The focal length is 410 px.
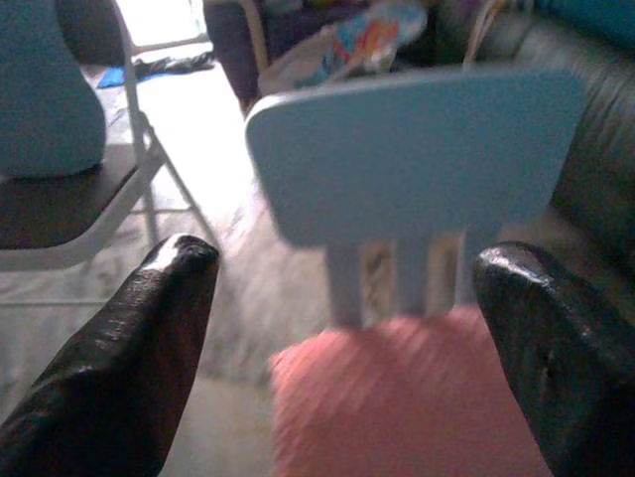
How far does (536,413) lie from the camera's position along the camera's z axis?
0.249 ft

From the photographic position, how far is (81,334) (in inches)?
2.48

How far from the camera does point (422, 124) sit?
0.433 meters

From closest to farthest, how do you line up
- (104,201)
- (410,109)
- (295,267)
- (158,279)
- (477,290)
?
(158,279), (477,290), (410,109), (104,201), (295,267)

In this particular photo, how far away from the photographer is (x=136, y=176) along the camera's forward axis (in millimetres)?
789

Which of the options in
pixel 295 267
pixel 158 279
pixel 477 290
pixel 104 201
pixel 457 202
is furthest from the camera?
pixel 295 267

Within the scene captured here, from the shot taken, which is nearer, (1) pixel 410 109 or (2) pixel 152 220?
(1) pixel 410 109

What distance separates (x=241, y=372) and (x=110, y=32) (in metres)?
0.712

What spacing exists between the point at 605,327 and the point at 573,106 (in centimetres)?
46.6

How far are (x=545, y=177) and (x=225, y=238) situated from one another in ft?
2.899

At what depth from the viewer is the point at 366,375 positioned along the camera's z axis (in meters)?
0.471

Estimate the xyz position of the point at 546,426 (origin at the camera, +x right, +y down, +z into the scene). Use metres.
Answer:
(0.041, 0.034, 0.072)

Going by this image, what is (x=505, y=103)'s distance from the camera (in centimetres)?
43.0

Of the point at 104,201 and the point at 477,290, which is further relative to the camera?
the point at 104,201

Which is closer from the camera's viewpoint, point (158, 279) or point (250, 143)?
point (158, 279)

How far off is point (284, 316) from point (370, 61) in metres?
0.878

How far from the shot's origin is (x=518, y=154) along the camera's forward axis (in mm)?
458

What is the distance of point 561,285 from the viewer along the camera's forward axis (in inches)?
2.94

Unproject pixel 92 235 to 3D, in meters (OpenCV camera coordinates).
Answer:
(-0.380, -0.006, 0.670)

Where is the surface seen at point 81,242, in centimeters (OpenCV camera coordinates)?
(-38.9, 0.7, 65.5)

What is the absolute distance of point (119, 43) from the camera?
0.727 meters

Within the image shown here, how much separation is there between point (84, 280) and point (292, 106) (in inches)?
36.92
